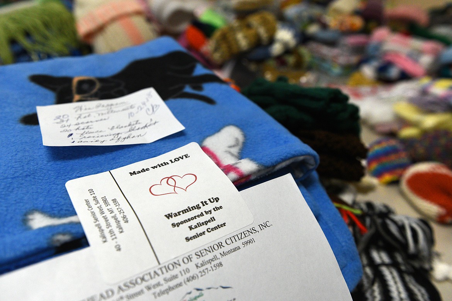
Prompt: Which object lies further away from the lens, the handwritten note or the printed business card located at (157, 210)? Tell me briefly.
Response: the handwritten note

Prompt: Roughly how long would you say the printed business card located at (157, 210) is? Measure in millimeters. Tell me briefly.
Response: around 96mm

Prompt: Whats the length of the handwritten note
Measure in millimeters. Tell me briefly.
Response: Looks like 106mm.

